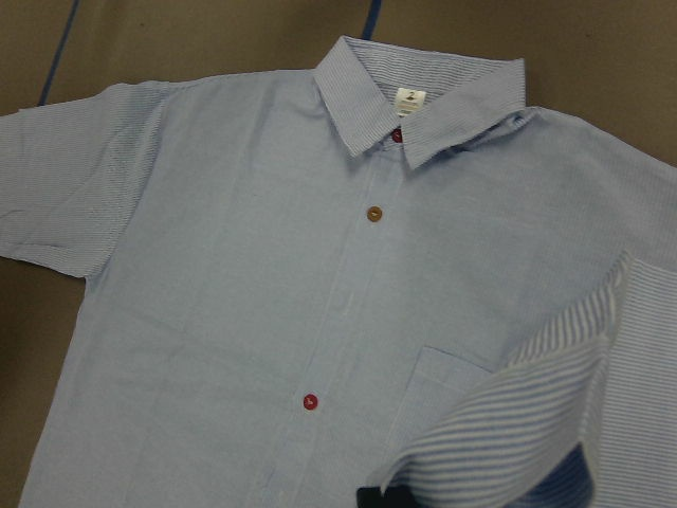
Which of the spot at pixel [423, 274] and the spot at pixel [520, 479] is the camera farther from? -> The spot at pixel [423, 274].
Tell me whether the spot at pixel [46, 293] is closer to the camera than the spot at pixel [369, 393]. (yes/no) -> No.
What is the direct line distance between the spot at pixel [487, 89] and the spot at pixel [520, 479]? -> 31.1 centimeters.
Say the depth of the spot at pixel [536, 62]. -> 39.4 centimeters.
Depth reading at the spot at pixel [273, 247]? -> 44.8 centimeters.
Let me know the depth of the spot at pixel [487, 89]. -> 39.7 centimeters.
